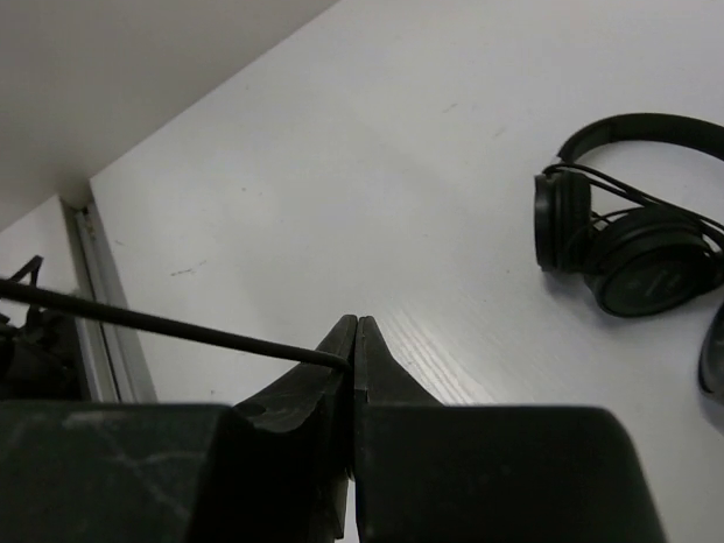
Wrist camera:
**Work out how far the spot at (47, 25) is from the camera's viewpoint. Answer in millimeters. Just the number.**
499

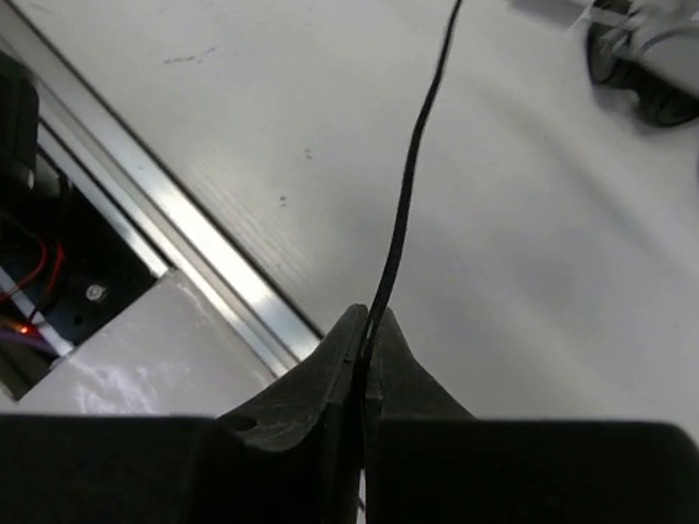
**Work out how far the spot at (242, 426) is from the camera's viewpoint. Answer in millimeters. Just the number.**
74

